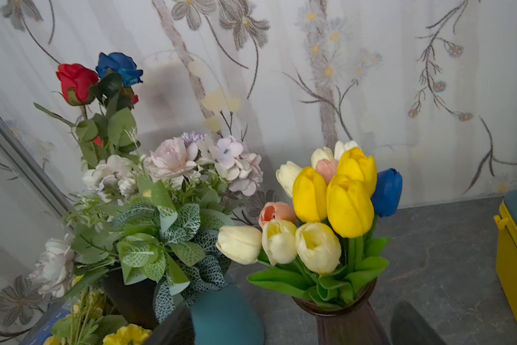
Q1. In a Ken Burns effect going from the blue tulip located at (386, 195) to the cream tulip located at (279, 230), does the view drift left or right? Format: JSON
A1. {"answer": "left"}

Q2. Which way does the blue tulip located at (386, 195) slide in the picture if it's pulled toward the cream tulip located at (279, 230), left or right? Format: JSON
A2. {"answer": "left"}

Q3. Which half of a non-mirrored copy of this photo contains the lowest yellow tulip located at (351, 211), left or right? Format: JSON
A3. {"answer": "right"}

